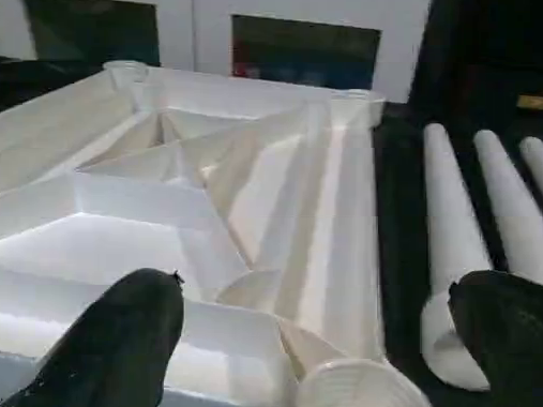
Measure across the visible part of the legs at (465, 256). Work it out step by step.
Physical size ≈ 3.9 cm
Edge pixels: (429, 256), (488, 257)
Size in pixels = sqrt((488 - 429)^2 + (257 - 256)^2) = 59 px
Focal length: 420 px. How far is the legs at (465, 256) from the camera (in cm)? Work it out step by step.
Depth = focal length * physical size / size in pixels = 420 * 3.9 / 59 = 27.8 cm
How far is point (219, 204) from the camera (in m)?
0.37
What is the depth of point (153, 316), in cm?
8.6
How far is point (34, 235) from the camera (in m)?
0.32
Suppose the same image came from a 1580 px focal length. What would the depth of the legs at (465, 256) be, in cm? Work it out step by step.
Depth = focal length * physical size / size in pixels = 1580 * 3.9 / 59 = 104.4 cm
